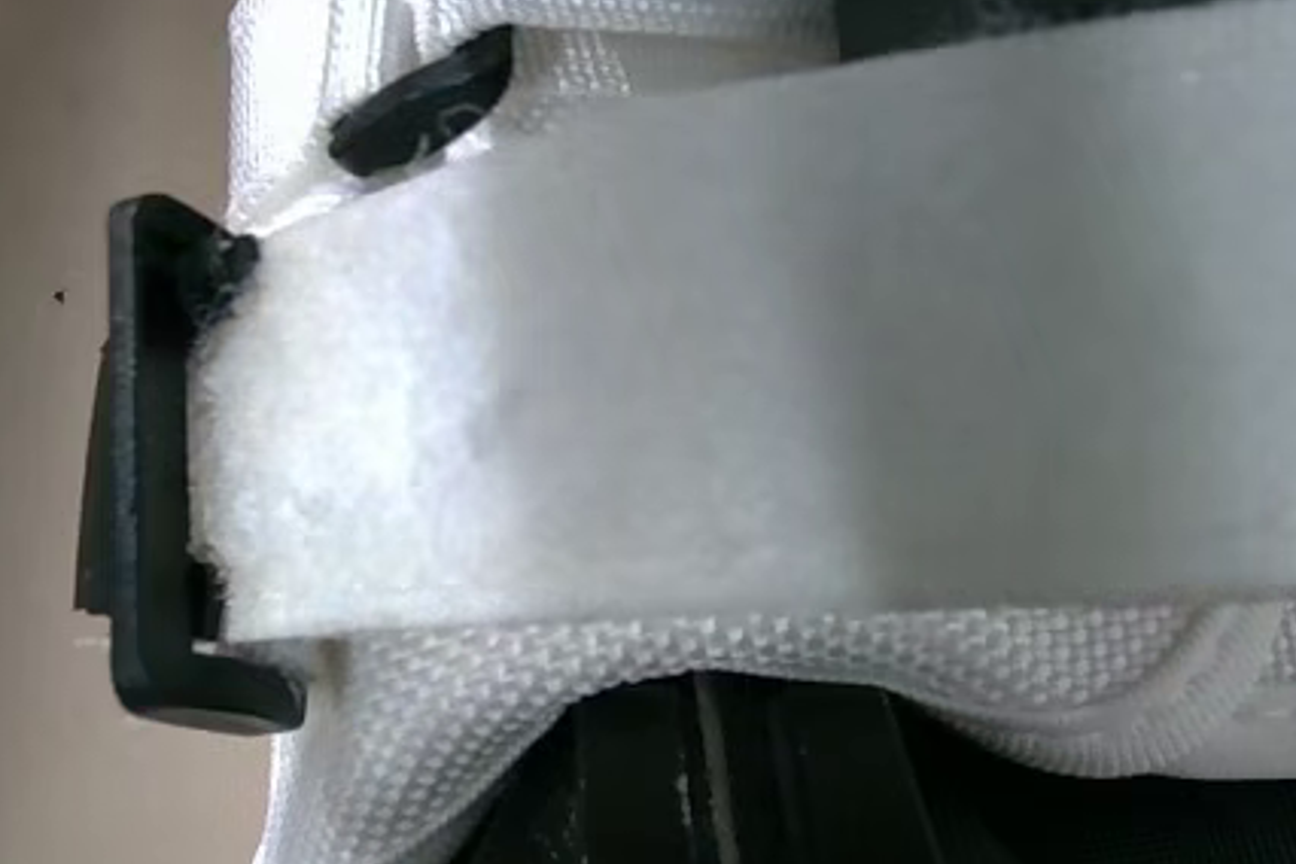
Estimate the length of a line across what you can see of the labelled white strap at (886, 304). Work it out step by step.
Actual size ≈ 2.5 cm
Edge pixels: (873, 61), (904, 608)
Size in pixels = √((904 − 873)² + (608 − 61)²) = 548 px
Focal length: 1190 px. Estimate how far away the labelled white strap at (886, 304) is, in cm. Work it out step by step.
Distance = focal length × actual size ÷ size in pixels = 1190 × 2.5 ÷ 548 = 5.4 cm
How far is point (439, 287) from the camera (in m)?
0.061
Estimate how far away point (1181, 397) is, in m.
0.050
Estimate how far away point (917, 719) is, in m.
0.076
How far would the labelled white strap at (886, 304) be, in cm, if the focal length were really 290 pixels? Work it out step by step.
Distance = focal length × actual size ÷ size in pixels = 290 × 2.5 ÷ 548 = 1.3 cm
